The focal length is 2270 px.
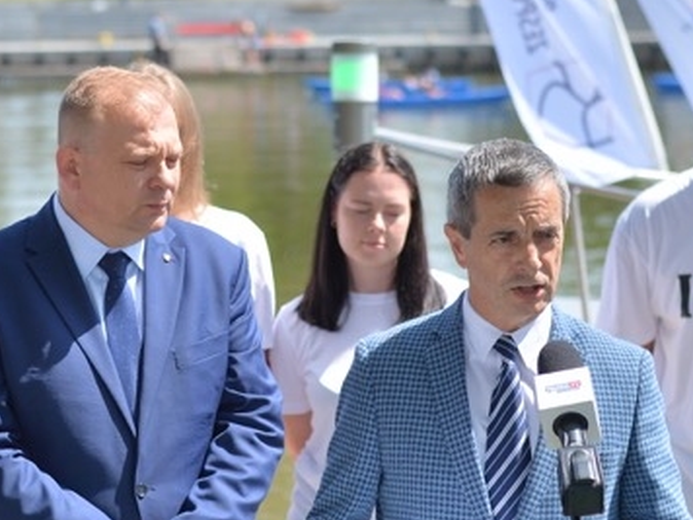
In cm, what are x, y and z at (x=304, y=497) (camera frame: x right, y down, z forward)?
(-10, 57, 546)

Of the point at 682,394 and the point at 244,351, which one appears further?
the point at 682,394

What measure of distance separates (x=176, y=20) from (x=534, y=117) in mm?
57998

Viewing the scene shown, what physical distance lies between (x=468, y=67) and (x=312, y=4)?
443 inches

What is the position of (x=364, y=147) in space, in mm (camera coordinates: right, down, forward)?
(44, -269, 5425)

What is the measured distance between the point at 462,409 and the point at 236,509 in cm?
52

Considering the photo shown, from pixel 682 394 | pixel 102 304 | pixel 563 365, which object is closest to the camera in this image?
pixel 563 365

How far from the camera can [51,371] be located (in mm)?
4135

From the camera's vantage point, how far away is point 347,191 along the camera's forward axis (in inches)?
210

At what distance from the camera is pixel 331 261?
549 cm

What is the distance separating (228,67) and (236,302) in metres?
55.8

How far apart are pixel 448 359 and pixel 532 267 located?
242 millimetres

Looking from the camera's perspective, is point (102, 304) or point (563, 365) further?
point (102, 304)

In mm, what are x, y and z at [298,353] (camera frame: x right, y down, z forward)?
(-116, 228, 5542)

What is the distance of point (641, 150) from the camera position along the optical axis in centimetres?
942

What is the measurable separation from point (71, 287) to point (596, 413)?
1.12 m

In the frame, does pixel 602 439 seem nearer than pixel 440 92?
Yes

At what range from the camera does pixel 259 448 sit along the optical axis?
431 centimetres

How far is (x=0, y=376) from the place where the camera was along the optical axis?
13.7 feet

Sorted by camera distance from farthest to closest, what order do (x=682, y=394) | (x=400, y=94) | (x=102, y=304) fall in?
1. (x=400, y=94)
2. (x=682, y=394)
3. (x=102, y=304)

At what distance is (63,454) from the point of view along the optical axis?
4146mm

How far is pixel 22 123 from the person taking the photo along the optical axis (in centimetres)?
4581

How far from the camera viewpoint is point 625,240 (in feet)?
17.1
